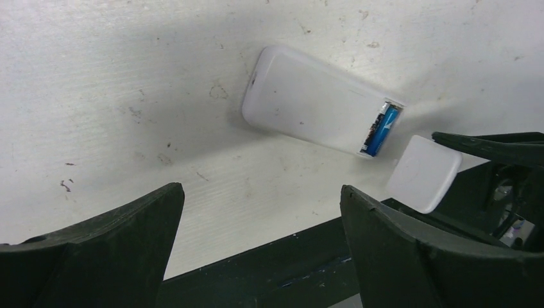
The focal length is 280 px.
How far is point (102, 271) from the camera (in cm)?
7.9
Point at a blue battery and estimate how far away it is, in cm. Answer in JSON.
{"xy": [391, 113], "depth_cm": 22.3}
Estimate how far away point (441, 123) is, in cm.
26.9
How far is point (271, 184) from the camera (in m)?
0.230
